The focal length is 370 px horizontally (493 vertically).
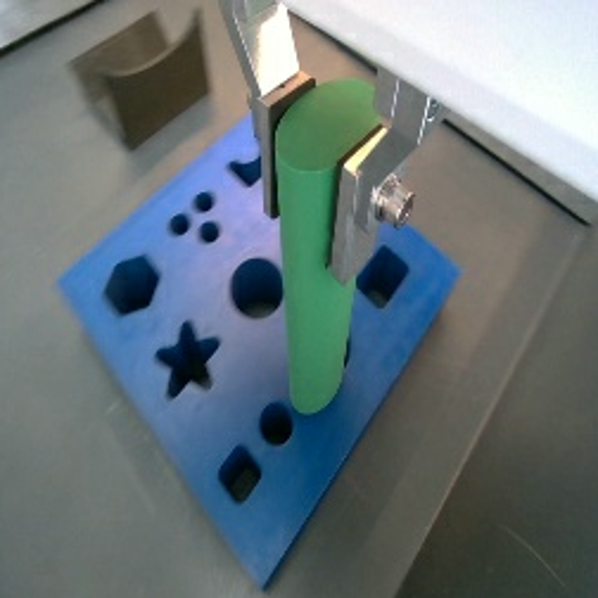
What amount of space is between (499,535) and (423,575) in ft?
0.186

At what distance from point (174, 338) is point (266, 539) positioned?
0.398 ft

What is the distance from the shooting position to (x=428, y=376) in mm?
314

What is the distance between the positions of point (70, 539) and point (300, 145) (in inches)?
10.44

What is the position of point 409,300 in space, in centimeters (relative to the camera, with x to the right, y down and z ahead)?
(8.4, 0.1, 28.5)

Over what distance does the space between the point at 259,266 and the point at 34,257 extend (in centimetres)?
22.8

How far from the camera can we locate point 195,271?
0.950ft

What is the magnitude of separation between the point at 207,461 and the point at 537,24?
22.4cm

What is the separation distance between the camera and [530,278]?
35.8 centimetres

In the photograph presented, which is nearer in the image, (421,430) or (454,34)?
(454,34)

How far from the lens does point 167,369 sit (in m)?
0.256

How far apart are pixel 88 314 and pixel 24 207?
0.182 metres

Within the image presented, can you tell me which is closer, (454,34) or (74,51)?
(454,34)

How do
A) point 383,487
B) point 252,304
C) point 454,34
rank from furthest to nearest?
point 252,304
point 383,487
point 454,34

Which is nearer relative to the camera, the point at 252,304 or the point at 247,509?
the point at 247,509

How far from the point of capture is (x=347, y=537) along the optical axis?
26.2 centimetres

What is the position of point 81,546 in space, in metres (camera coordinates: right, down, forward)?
(-0.151, 0.130, 0.253)

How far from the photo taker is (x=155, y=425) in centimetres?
23.9

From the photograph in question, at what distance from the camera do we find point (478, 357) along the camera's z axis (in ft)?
1.059

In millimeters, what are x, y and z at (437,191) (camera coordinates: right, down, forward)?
(149, -87, 400)

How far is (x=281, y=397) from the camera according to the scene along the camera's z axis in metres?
0.251

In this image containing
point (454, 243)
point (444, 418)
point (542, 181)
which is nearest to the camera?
point (444, 418)

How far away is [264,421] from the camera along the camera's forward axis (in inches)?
10.06
